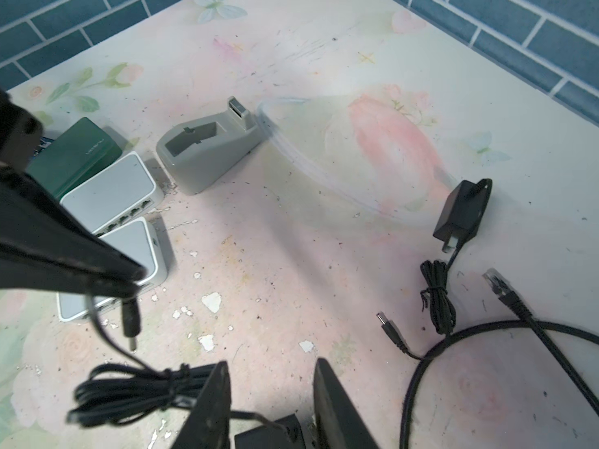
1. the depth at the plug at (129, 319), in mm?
about 127 millimeters
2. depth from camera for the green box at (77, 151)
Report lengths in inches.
about 13.7 inches
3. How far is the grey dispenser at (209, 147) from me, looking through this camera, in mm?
about 303 millimeters
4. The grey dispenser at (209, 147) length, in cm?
about 11.5 centimeters
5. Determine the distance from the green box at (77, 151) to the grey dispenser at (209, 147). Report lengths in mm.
about 183 millimeters
